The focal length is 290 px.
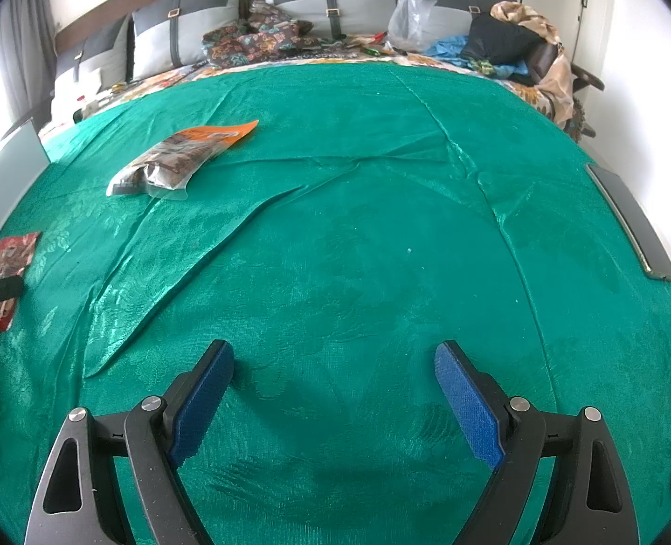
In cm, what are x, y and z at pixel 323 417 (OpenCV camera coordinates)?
(-0.4, 5.6, 10.2)

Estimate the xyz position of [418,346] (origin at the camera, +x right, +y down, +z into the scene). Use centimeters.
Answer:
(3.6, 3.2, 11.9)

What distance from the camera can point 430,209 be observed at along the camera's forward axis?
0.170 meters

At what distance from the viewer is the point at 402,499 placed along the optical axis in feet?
0.265

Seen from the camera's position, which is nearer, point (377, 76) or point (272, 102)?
point (272, 102)

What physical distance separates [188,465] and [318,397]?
0.063 meters

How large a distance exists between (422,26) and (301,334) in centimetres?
123.7

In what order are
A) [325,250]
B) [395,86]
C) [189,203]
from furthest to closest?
[395,86] → [189,203] → [325,250]

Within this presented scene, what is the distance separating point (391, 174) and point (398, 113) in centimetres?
12.2

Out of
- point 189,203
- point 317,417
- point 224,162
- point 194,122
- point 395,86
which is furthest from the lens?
point 395,86

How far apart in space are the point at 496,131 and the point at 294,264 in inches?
10.59

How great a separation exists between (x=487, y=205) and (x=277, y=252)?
14.2 cm

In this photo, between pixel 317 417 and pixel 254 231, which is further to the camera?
pixel 254 231

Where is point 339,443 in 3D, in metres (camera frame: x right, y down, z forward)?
(0.002, 0.065, 0.096)

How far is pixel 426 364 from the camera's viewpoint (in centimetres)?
11.4

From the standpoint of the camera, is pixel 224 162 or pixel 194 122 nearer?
pixel 224 162

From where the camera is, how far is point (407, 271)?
5.62 inches

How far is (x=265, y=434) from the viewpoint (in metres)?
0.097

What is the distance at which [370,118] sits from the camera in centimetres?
25.1

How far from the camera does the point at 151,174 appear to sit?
18.1cm

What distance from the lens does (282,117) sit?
0.256 metres

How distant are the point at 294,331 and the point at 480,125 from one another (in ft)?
0.954

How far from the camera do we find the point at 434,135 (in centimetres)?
23.2
